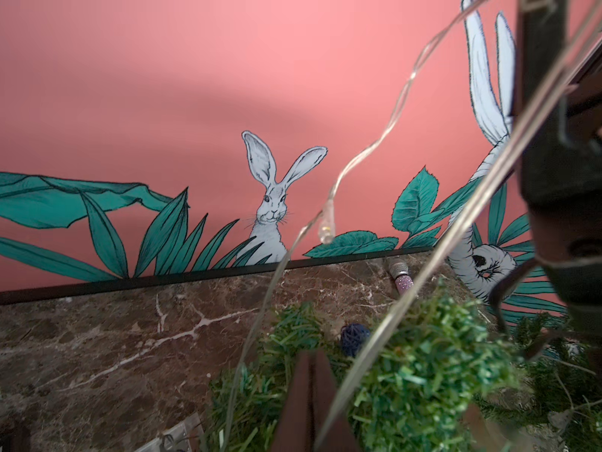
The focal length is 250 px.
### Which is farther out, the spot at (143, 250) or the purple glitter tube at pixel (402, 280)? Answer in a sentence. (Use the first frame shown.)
For the spot at (143, 250) versus the purple glitter tube at pixel (402, 280), the deeper object is the purple glitter tube at pixel (402, 280).

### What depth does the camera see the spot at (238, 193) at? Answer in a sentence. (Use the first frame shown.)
The distance from the camera to the spot at (238, 193) is 18.7 inches.

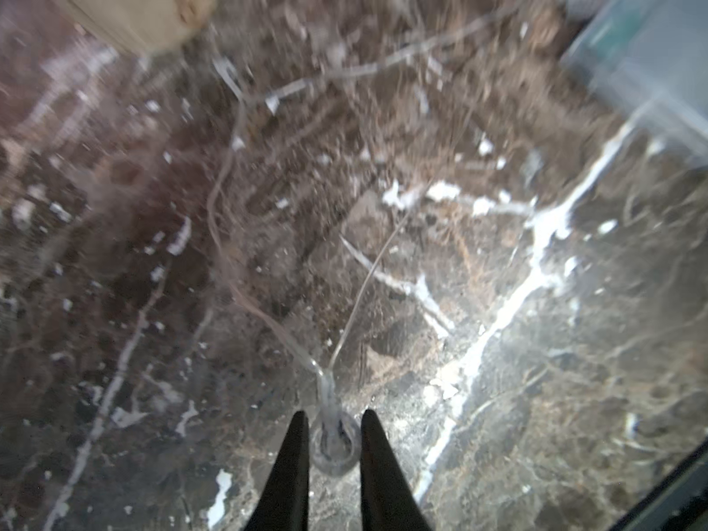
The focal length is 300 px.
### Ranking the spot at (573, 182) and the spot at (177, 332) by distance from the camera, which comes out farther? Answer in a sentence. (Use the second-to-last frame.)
Of the spot at (573, 182) and the spot at (177, 332), the one with the larger depth is the spot at (177, 332).

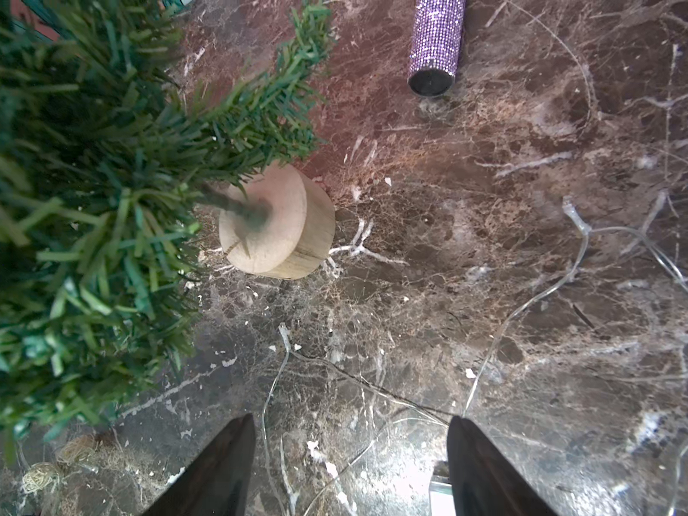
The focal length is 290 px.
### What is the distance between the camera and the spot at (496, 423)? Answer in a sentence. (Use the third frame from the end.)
The estimated depth of the spot at (496, 423) from the camera is 16.8 inches.

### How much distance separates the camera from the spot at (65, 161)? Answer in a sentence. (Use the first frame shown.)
The spot at (65, 161) has a depth from the camera of 13.5 inches.

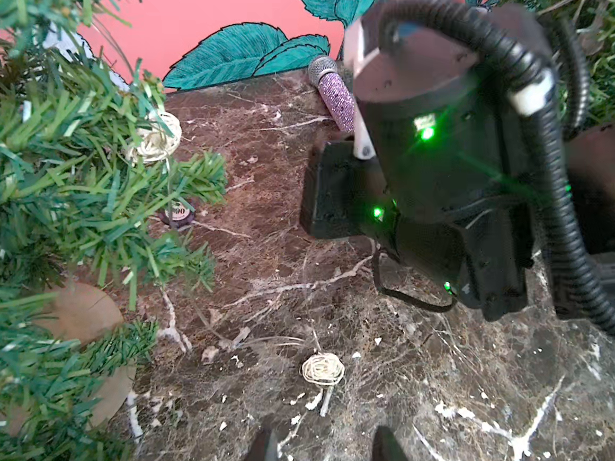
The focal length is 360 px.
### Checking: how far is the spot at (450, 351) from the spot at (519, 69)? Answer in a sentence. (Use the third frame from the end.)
The spot at (450, 351) and the spot at (519, 69) are 5.3 inches apart.

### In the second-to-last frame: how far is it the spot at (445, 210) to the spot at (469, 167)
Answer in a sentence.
The direct distance between the spot at (445, 210) and the spot at (469, 167) works out to 1.4 inches.

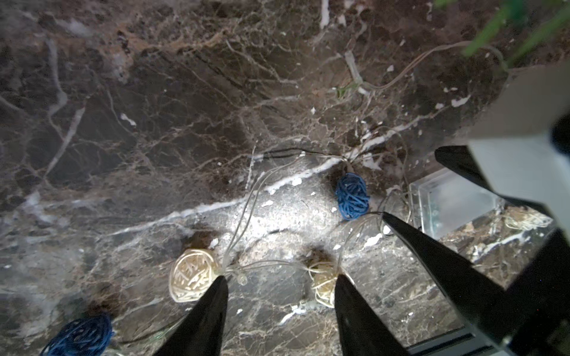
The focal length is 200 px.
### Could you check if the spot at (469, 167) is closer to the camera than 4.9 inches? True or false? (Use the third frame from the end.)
False.

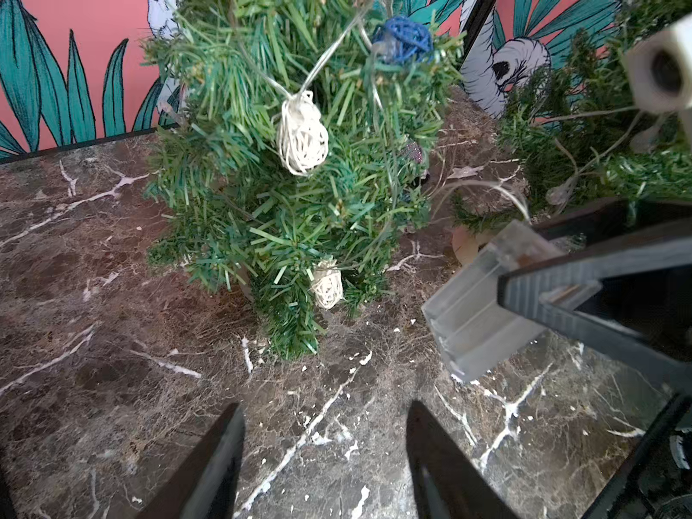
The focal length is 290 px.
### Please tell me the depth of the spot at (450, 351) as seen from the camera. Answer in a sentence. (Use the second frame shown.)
The camera sees the spot at (450, 351) at a depth of 6.0 inches.

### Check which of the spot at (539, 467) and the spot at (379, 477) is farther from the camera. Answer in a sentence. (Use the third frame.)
From the camera's viewpoint, the farther of the spot at (539, 467) and the spot at (379, 477) is the spot at (379, 477).

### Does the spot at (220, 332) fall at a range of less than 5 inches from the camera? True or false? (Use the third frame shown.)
False.

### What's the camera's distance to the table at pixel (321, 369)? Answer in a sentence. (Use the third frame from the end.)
The camera depth at the table at pixel (321, 369) is 12.9 inches.

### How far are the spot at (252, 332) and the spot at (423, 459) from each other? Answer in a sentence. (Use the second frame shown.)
The spot at (252, 332) and the spot at (423, 459) are 4.2 inches apart.

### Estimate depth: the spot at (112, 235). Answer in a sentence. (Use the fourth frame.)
The camera is separated from the spot at (112, 235) by 5.9 inches.

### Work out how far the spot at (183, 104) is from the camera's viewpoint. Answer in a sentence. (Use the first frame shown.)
The spot at (183, 104) is at a depth of 13.7 inches.

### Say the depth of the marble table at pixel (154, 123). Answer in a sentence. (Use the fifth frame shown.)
The range from the camera to the marble table at pixel (154, 123) is 5.0 inches.

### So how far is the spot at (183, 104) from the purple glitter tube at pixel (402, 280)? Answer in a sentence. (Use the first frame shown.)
Between the spot at (183, 104) and the purple glitter tube at pixel (402, 280), the distance is 23.4 inches.

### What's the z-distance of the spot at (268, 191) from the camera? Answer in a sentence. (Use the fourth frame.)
The spot at (268, 191) has a depth from the camera of 18.2 inches.

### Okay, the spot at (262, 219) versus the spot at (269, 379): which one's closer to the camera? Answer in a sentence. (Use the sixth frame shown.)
Of the spot at (262, 219) and the spot at (269, 379), the shallower in depth is the spot at (262, 219).

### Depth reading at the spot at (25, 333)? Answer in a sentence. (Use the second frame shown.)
The distance between the lens and the spot at (25, 333) is 6.5 inches.

